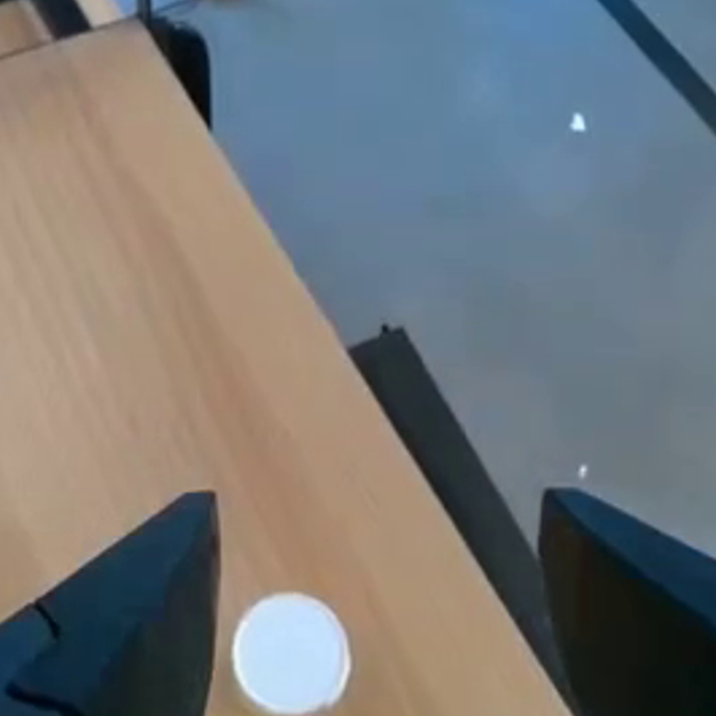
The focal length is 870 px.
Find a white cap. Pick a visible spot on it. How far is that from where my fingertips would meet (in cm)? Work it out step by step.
Where the fingertips would meet: at (395, 522), depth ≈ 10.9 cm
White cap: at (289, 633), depth ≈ 19.4 cm
Ahead = object depth - fingertip depth = 19.4 - 10.9 = 8.5 cm
Right of the fingertips ≈ -1.5 cm
Down from the fingertips ≈ 3.9 cm
Distance = √(ahead² + right² + down²) = √(8.5² + (-1.5)² + 3.9²) = 9.5 cm
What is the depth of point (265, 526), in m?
0.27
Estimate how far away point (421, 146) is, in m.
1.64
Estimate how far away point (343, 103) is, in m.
1.66
